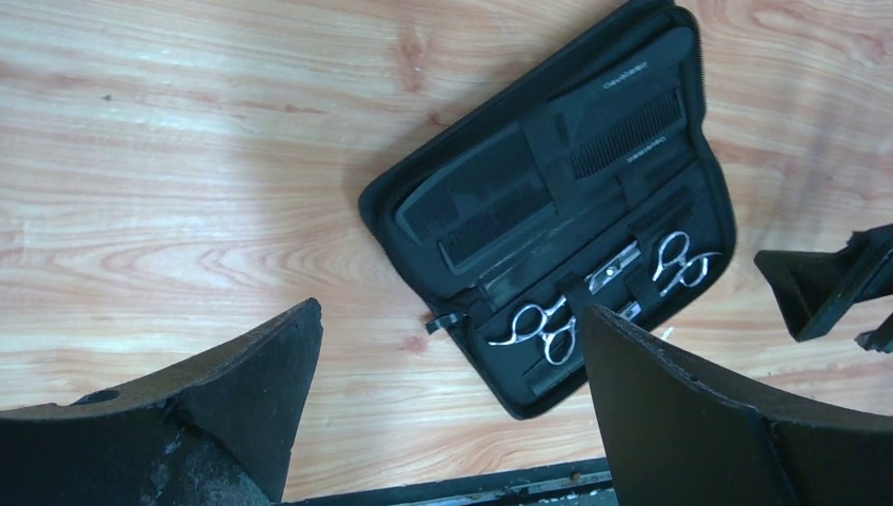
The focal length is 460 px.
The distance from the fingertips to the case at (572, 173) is 16 cm.
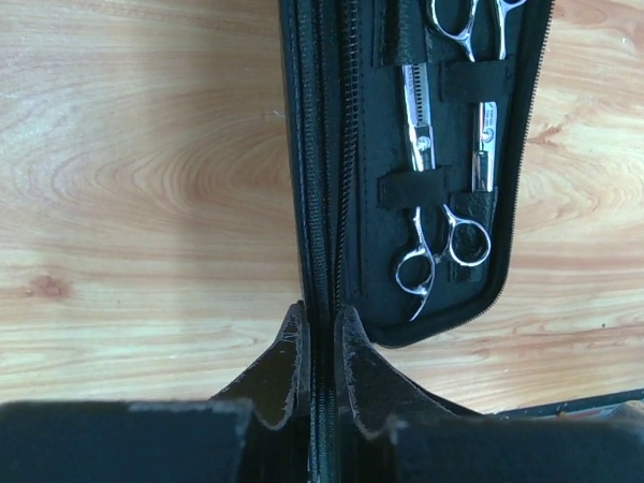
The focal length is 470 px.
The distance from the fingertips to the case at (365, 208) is 9 cm.
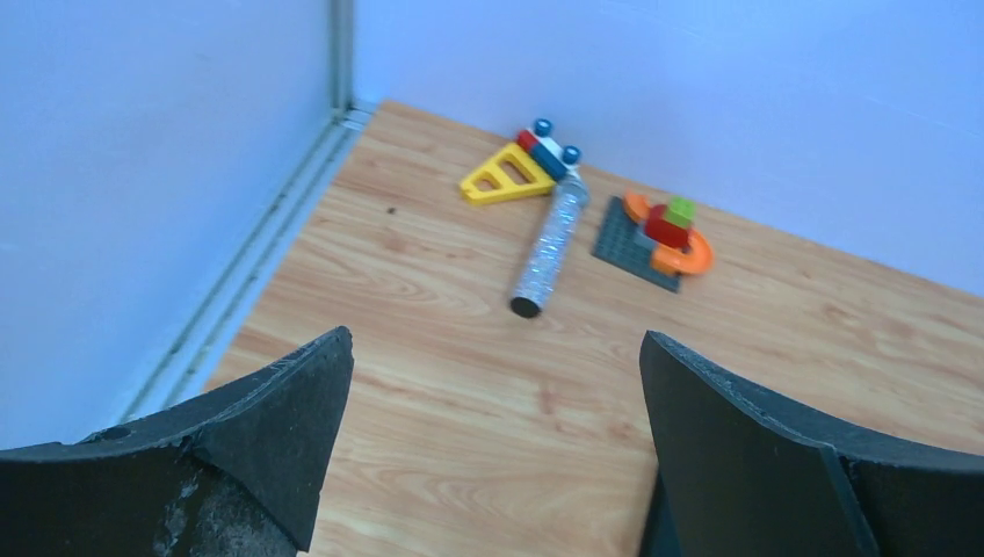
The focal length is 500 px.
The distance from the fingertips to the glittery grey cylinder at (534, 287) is 43 cm.
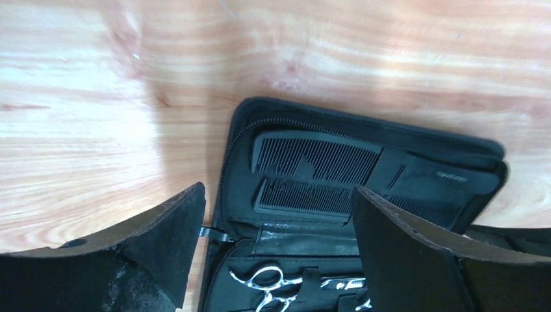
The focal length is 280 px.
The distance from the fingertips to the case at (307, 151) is 4 cm.
